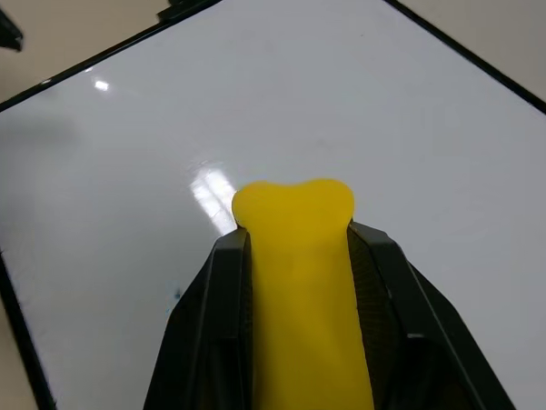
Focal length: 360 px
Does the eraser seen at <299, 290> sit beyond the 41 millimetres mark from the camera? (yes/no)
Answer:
Yes.
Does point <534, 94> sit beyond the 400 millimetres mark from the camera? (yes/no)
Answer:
No.
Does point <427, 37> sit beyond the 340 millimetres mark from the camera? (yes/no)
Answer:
No.
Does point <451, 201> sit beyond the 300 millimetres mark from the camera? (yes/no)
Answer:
No.
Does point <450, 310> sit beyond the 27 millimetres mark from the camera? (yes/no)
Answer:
Yes.
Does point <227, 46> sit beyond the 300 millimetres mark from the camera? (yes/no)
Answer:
No.
